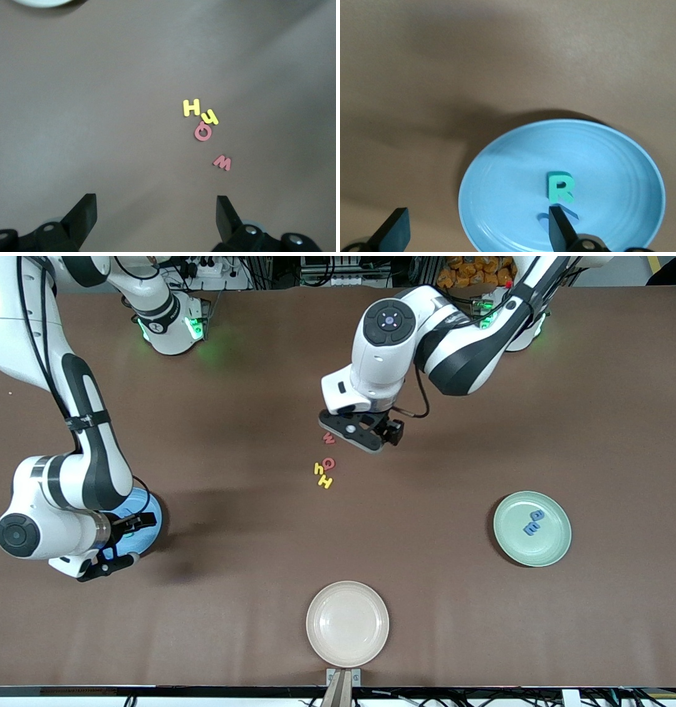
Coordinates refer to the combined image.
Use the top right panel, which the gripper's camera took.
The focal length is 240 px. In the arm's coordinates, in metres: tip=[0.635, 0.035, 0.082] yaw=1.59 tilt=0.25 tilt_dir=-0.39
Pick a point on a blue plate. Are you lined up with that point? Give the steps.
Blue plate: pixel (507, 203)
Spot straight below the gripper: (490, 159)
Error right in the picture ~ 0.016 m
Error up in the picture ~ -0.057 m
Picture right, in the arm's axes = (cos(yaw), sin(yaw)) = (cos(1.59), sin(1.59)) = (-0.019, 1.000)
Picture up, in the arm's axes = (-sin(yaw), cos(yaw)) = (-1.000, -0.019)
Move = error right * picture right + error up * picture up = 0.016 * (-0.019, 1.000) + (-0.057) * (-1.000, -0.019) = (0.057, 0.017) m
New position = tip + move = (0.635, 0.035) + (0.057, 0.017) = (0.692, 0.052) m
Length of the move = sqrt(0.057**2 + 0.017**2) = 0.059 m
Lined up (within 0.02 m)? 0.059 >= 0.02, so no
